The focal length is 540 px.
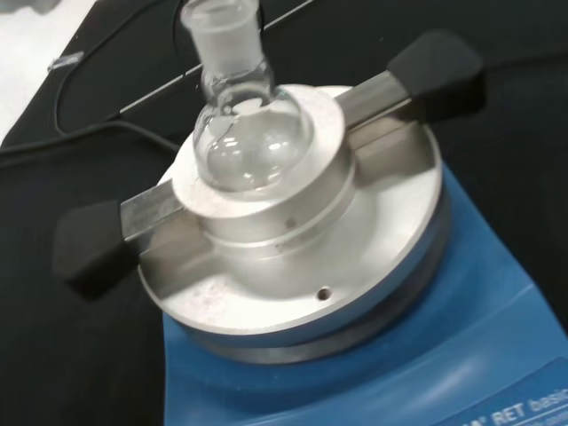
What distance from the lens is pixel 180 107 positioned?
502 mm

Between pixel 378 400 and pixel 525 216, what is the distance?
15.0 centimetres

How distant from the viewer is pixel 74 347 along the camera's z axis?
35.3 cm

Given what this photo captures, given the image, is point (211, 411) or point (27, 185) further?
point (27, 185)

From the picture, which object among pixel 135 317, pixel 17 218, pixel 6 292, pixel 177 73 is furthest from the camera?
pixel 177 73

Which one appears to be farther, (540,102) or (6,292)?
(6,292)

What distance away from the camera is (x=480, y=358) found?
0.21 m

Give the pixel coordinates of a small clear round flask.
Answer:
(253, 133)

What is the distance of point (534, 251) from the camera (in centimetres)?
28.6

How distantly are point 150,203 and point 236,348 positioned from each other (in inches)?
3.03

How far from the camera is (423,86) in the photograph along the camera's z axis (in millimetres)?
227

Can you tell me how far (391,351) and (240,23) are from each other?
5.59 inches

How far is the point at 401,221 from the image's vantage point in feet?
0.73

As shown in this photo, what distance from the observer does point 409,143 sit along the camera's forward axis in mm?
244

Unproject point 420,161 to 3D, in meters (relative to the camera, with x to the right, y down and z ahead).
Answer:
(0.058, -0.023, 0.238)

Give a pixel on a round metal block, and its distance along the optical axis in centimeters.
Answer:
[373, 231], 22.4 centimeters

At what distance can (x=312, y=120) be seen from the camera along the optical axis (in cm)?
22.9

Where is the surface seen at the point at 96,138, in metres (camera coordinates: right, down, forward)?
(-0.180, -0.072, 0.517)

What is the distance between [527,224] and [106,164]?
347 millimetres

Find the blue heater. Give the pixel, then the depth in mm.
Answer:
[497, 337], 213 mm
